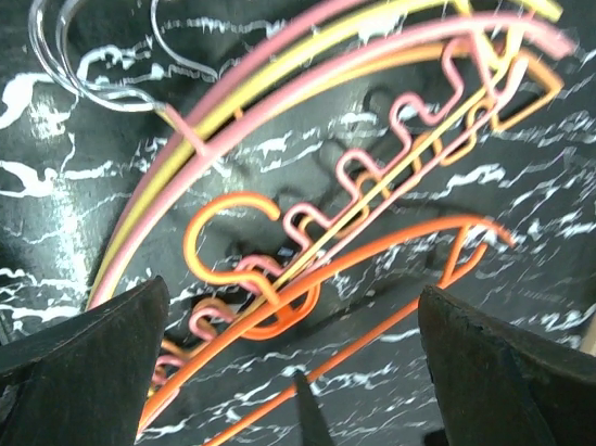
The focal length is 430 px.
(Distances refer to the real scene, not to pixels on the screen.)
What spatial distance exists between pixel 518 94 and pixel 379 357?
0.243m

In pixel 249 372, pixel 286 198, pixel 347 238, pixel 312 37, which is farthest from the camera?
pixel 249 372

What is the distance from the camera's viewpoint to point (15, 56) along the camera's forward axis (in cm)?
20.9

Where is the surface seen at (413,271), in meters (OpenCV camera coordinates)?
(0.095, 0.041, 0.352)

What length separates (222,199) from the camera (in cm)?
22.4

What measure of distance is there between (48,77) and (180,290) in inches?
5.86

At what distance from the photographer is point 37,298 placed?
0.260m

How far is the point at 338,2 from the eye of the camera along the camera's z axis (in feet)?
0.801

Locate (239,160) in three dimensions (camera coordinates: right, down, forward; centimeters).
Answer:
(-3.7, -3.9, 26.7)

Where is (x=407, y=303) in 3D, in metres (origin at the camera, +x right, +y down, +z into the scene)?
(0.094, 0.069, 0.365)

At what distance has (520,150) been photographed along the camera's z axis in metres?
0.337

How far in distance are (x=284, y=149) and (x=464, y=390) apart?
0.646 ft

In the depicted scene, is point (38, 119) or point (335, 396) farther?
point (335, 396)

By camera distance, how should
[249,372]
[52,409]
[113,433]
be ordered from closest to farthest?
[52,409], [113,433], [249,372]

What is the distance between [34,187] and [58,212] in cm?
1.8

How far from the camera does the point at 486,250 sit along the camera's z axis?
0.371 metres

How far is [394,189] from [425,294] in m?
0.179

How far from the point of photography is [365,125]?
285mm

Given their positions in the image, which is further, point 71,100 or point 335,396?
point 335,396

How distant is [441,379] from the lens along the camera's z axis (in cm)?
12.2

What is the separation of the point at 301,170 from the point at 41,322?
19.4 cm

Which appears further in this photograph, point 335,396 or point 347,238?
point 335,396

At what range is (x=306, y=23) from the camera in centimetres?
24.4
